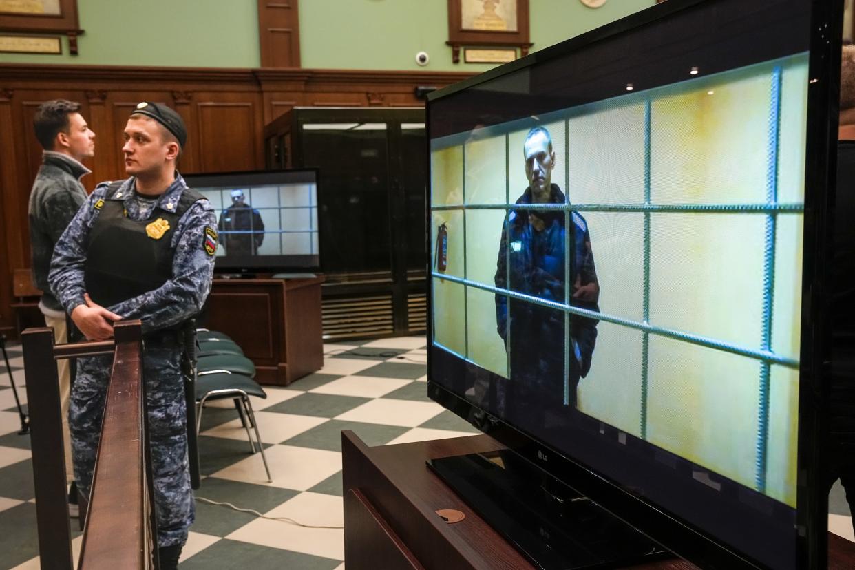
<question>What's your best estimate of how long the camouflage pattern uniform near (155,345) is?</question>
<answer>About 1.25 meters, I think.</answer>
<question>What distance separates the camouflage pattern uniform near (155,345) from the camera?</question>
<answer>Somewhere near 4.01 meters.</answer>
